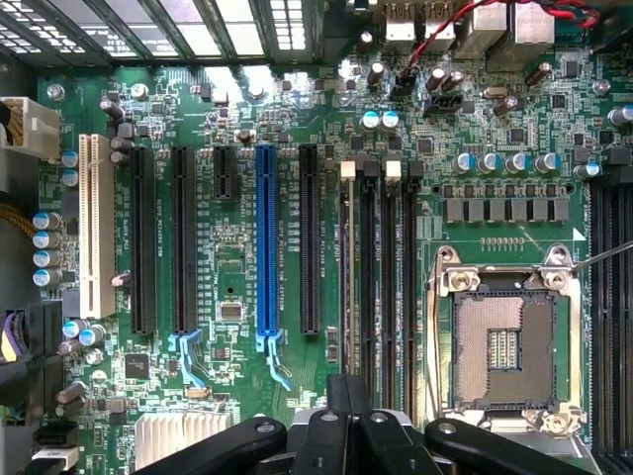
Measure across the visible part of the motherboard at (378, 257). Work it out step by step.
Actual size ≈ 27.2 cm
Opposite edges: (40, 269), (589, 250)
Apparent size = sqrt((589 - 40)^2 + (269 - 250)^2) = 549 px
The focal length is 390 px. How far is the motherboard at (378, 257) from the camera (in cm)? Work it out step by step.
Depth = focal length * actual size / apparent size = 390 * 27.2 / 549 = 19.3 cm
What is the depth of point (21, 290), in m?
0.186
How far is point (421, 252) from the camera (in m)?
0.193
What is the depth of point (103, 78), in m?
0.194
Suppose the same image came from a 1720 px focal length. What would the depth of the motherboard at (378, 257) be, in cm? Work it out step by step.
Depth = focal length * actual size / apparent size = 1720 * 27.2 / 549 = 85.2 cm
